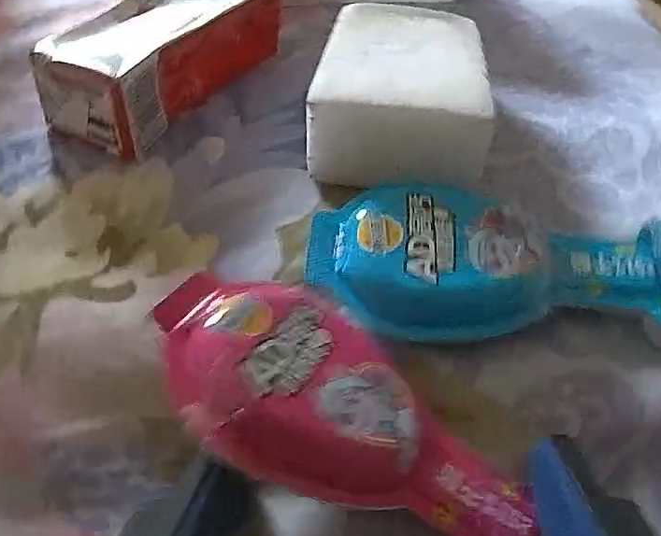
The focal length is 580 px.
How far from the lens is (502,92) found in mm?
225

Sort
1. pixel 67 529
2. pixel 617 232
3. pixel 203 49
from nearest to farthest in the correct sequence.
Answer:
1. pixel 67 529
2. pixel 617 232
3. pixel 203 49

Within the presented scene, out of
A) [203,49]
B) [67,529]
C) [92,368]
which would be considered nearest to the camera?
[67,529]

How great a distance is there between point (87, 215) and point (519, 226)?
0.13 metres

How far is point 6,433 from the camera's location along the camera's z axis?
132 millimetres

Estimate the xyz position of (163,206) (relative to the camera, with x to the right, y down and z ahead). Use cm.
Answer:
(-5.3, -2.0, 18.1)

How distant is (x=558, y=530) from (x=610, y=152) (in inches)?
6.25

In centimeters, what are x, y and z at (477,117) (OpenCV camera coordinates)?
(4.2, -4.5, 16.5)

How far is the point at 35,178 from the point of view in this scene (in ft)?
0.62

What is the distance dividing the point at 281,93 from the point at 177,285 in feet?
0.31

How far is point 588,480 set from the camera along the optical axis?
0.298 ft

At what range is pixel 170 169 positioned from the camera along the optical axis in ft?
0.63

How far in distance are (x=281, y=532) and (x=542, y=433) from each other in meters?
0.07

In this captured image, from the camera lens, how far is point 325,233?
0.505 ft

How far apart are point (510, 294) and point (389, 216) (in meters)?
0.04

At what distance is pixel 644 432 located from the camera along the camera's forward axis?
0.13 meters

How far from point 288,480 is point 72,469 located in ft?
0.20

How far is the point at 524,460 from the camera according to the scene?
0.13 m

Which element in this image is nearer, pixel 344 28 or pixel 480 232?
pixel 480 232

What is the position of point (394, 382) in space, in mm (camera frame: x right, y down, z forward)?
(12, 22, 113)

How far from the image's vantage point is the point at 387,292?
5.54 inches

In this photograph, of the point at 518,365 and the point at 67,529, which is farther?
the point at 518,365
